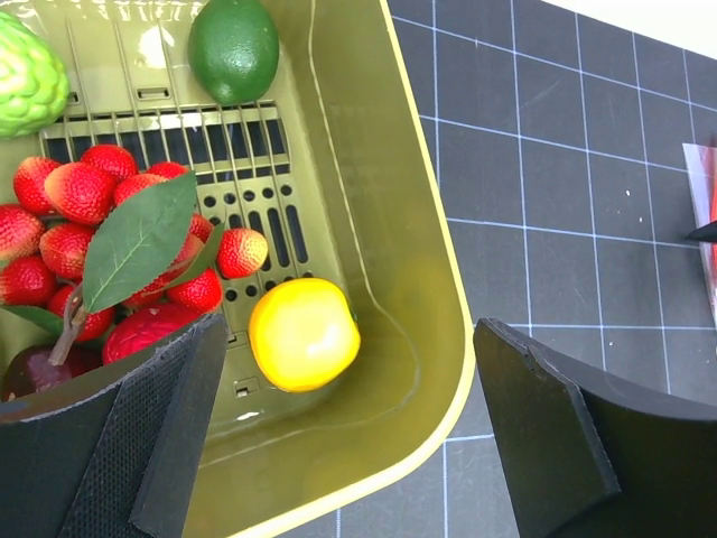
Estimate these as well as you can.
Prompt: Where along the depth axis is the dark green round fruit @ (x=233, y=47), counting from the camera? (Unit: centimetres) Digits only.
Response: 30.9

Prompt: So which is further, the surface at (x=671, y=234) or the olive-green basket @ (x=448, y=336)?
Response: surface at (x=671, y=234)

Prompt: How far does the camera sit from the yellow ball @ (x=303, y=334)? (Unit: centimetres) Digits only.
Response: 28.1

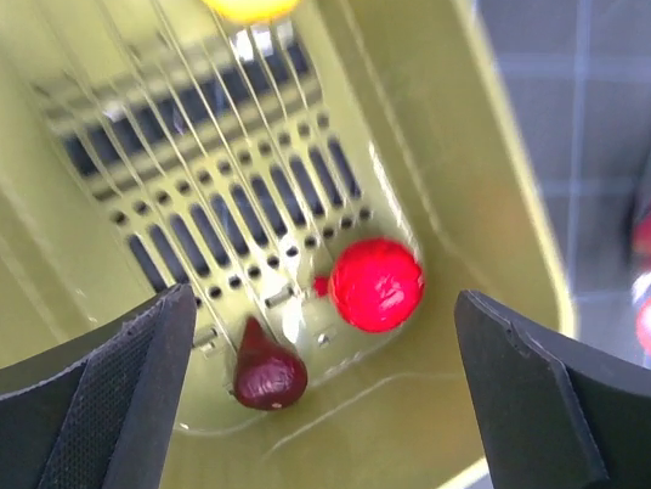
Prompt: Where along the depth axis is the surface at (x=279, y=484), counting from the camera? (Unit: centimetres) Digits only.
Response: 29.5

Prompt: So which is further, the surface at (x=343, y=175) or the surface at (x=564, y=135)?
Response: surface at (x=564, y=135)

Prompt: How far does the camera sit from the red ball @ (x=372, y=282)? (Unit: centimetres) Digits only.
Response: 31.4

